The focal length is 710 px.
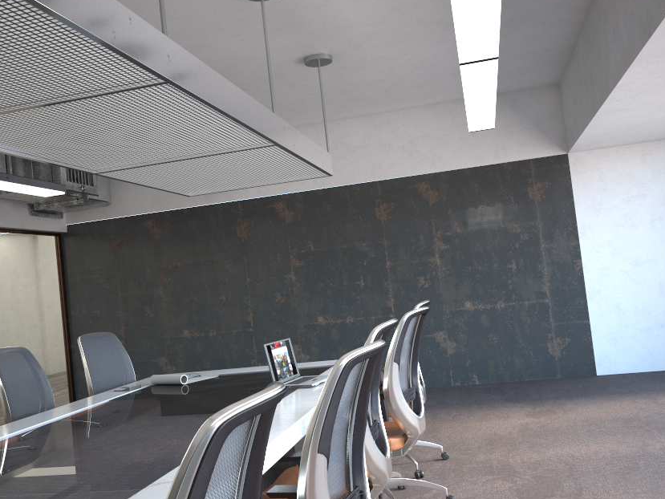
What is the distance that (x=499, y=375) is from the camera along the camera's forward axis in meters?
8.33

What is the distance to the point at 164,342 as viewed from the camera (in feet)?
30.3

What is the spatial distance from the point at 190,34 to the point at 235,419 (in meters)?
4.62

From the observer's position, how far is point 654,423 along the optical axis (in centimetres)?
561

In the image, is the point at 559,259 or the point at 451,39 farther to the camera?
the point at 559,259

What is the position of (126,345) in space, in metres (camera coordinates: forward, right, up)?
(9.34, -2.72, -1.27)

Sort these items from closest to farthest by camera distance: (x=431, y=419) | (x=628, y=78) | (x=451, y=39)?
(x=628, y=78) < (x=451, y=39) < (x=431, y=419)

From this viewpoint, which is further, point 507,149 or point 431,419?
point 507,149

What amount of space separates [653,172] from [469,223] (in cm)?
208

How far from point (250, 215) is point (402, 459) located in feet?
14.7

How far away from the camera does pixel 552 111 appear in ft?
27.1

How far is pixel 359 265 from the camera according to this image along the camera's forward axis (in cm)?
871

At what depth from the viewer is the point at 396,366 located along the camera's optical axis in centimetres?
395

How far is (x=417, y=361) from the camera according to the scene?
4323 mm

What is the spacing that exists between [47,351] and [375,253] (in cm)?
438

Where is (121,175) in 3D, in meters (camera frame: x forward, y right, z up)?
(5.19, -1.55, 0.55)

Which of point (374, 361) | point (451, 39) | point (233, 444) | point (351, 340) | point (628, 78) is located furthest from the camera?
point (351, 340)

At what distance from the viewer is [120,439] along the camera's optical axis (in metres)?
3.27

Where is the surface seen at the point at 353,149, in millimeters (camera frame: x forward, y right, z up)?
(8754, 256, 1229)

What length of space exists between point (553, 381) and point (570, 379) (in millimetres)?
208

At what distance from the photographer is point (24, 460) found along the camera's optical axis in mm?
3009

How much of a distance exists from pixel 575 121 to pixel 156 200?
5225 millimetres

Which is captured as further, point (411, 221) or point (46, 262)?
point (46, 262)
